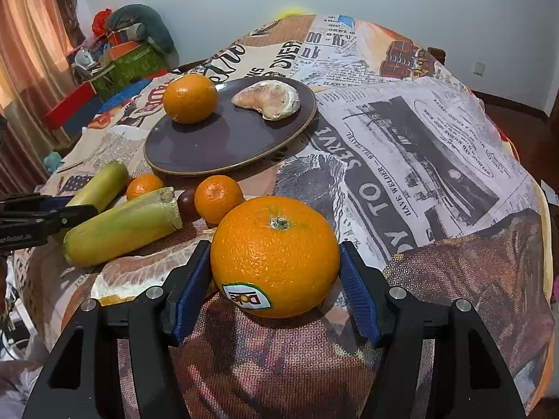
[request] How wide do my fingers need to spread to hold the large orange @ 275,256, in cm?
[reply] That'd be about 5.8 centimeters.
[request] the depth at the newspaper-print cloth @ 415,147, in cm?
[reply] It's 19.4 centimeters away.
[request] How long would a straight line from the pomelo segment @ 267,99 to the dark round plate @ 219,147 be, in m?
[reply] Close to 0.075 meters.
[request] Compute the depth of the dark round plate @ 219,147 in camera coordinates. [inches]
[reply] Its depth is about 9.2 inches.
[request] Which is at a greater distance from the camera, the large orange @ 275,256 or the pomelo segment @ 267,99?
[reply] That's the pomelo segment.
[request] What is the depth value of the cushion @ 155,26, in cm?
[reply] It's 121.2 centimeters away.
